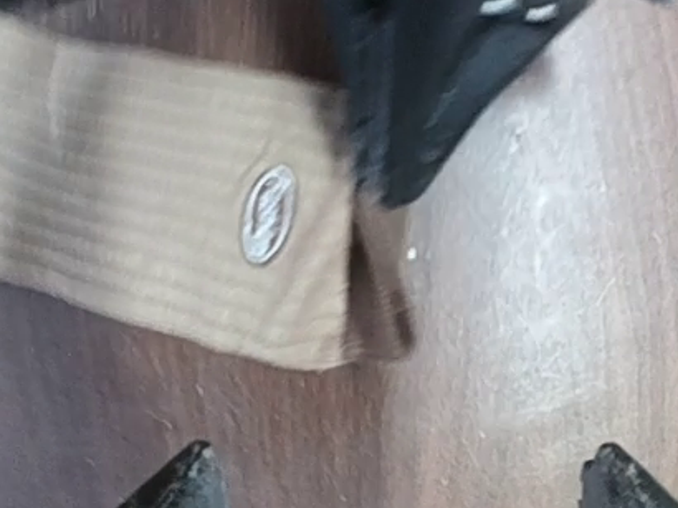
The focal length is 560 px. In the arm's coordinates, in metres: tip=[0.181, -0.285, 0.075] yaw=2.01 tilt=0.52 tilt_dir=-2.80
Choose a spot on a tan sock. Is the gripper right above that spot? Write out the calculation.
Tan sock: pixel (103, 189)
Spot straight below the gripper: (390, 385)
Gap right in the image ≈ -0.090 m
Gap up in the image ≈ 0.059 m
Image right, in the arm's axes = (cos(yaw), sin(yaw)) = (cos(2.01), sin(2.01)) = (-0.425, 0.905)
Image up, in the arm's axes = (-sin(yaw), cos(yaw)) = (-0.905, -0.425)
Move = gap right · image right + gap up · image up = -0.090 · (-0.425, 0.905) + 0.059 · (-0.905, -0.425) = (-0.015, -0.107) m
Goal = tip + move = (0.181, -0.285) + (-0.015, -0.107) = (0.166, -0.392) m
Length of the move = √((-0.015)² + (-0.107)²) = 0.108 m
Lined up (within 0.02 m)? 0.108 ≥ 0.02, so no
